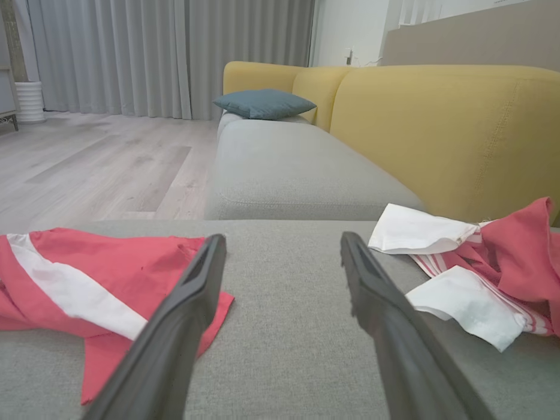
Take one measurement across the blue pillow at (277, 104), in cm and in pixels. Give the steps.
Actual size ≈ 62.2 cm
Edge pixels: (216, 104), (315, 104)
Size in pixels = 315 - 216 = 99 px
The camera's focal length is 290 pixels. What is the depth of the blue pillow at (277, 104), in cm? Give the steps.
Depth = focal length * actual size / size in pixels = 290 * 62.2 / 99 = 182.2 cm
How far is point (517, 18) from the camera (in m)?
0.88
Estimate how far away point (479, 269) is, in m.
0.33
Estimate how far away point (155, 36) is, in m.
3.17
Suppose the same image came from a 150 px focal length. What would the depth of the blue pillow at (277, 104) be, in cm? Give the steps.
Depth = focal length * actual size / size in pixels = 150 * 62.2 / 99 = 94.2 cm
